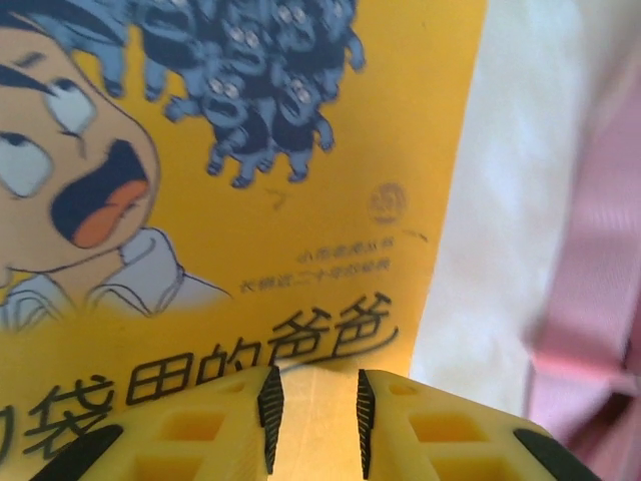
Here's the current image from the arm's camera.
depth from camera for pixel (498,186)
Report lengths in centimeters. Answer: Estimated at 12.0 cm.
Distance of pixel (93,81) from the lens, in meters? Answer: Its depth is about 0.064 m.
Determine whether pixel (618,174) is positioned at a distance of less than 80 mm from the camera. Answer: no
